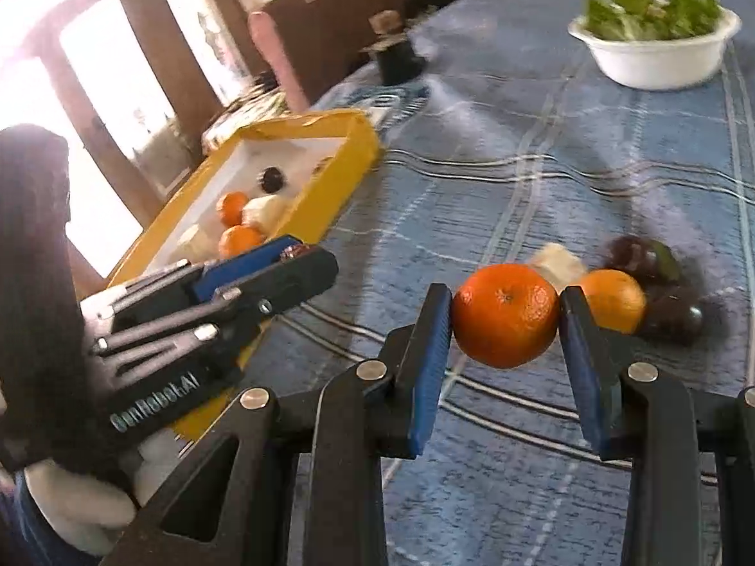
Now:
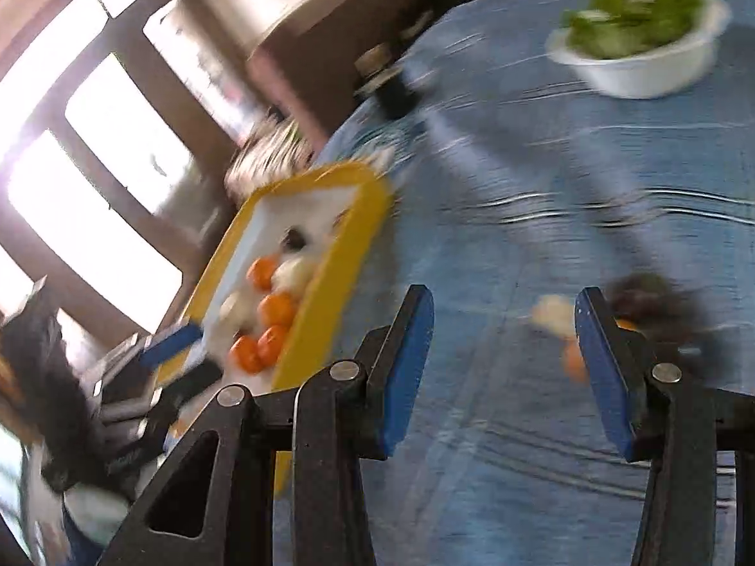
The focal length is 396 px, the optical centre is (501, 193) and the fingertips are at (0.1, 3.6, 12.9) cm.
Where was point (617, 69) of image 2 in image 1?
[631, 52]
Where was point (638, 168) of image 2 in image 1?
[641, 144]
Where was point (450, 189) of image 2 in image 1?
[445, 147]
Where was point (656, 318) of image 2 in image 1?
[656, 282]
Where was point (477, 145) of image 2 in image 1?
[478, 111]
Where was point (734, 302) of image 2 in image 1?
[736, 269]
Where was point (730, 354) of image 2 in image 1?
[731, 321]
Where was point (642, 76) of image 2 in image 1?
[654, 64]
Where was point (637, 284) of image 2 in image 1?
[639, 243]
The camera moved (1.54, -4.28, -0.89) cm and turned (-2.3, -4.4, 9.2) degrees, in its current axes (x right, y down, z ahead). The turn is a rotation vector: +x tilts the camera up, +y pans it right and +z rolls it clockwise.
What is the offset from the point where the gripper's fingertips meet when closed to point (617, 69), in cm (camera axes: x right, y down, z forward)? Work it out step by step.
In image 1: (631, 52)
Lens distortion: too large to triangulate
Depth by eye ≈ 27.8 cm
Right of the camera ≈ 8.7 cm
Down from the camera ≈ -9.3 cm
From the fingertips = (right, down, depth) − fingertips = (8.7, -9.3, 27.8) − (0.1, 3.6, 12.9) = (8.6, -12.9, 14.9) cm
Between the fingers? no
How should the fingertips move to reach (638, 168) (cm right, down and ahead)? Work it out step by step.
In image 1: (641, 144)
Lens distortion: small
Without the rotation = (641, 144) rotated by (2.3, 4.4, -9.2) degrees = (666, 101)
Shift in y = 101 − 168 = -67 px
Pixels from centre = 101 − 193 = -92 px
Depth = (focal length × move down − pixels from centre × move ahead) / shift = (396 × (-4.28) − (-92) × (-0.89)) / (-67) = (-1694.88 − 81.88) / (-67) = -1776.76 / (-67) = 26.5 cm
Right of the camera ≈ 9.5 cm
Down from the camera ≈ -1.7 cm
From the fingertips = (right, down, depth) − fingertips = (9.5, -1.7, 26.5) − (0.1, 3.6, 12.9) = (9.4, -5.3, 13.6) cm
Between the fingers? no
